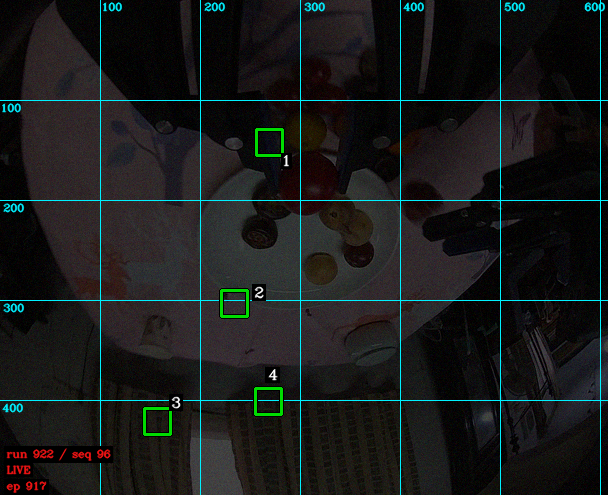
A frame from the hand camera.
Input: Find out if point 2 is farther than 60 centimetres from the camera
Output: no
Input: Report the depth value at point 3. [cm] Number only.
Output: 56.3
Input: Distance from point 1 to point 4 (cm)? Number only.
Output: 113.7
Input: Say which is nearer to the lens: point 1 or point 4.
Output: point 1
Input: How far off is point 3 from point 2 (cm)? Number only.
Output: 73.5
